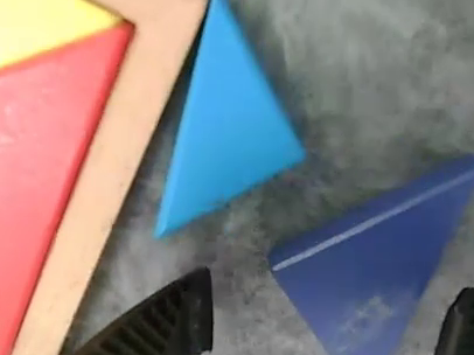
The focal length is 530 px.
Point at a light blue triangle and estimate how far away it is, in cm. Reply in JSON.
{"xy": [225, 124], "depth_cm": 10.1}
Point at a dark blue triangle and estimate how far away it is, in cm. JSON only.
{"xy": [378, 265], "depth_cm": 11.6}
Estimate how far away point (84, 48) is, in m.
0.10
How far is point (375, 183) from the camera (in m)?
0.12
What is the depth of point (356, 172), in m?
0.12
